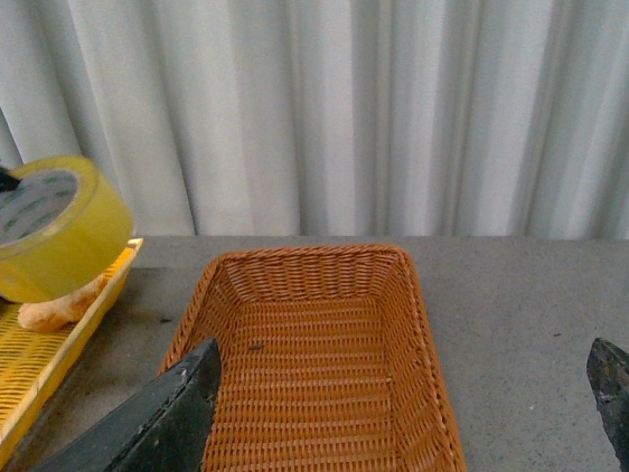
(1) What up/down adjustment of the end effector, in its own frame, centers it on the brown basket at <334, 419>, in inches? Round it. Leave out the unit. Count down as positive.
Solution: 10
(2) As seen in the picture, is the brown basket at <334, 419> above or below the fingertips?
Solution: below
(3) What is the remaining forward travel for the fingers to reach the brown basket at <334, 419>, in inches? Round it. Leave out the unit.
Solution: 8
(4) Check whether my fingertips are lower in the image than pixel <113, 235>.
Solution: yes
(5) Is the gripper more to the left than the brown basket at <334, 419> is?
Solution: no
